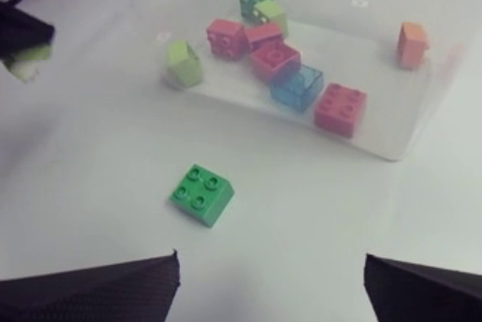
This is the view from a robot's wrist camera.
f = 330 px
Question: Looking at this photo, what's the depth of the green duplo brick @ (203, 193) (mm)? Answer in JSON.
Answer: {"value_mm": 220}

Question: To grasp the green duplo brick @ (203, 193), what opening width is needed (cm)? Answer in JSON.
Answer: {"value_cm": 3.5}

